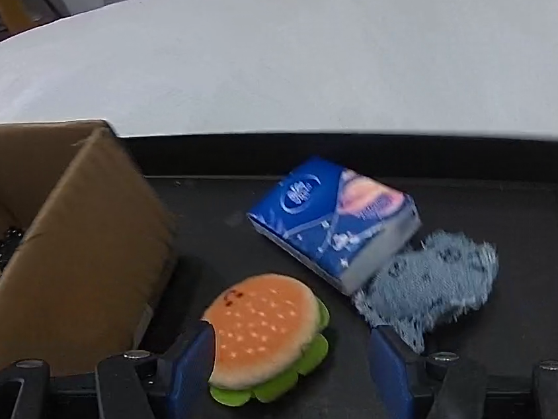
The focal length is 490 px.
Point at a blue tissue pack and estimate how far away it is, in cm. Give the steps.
Pixel: (341, 222)
Edges: (303, 262), (365, 176)
Apparent span = √((365 − 303)² + (262 − 176)²) = 106 px
True span ≈ 5.5 cm
Depth = focal length × true span / apparent span = 490 × 5.5 / 106 = 25.4 cm
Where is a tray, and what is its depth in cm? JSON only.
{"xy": [514, 194], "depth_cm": 25.5}
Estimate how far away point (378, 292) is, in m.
0.22
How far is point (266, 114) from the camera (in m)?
0.37
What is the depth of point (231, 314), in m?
0.22
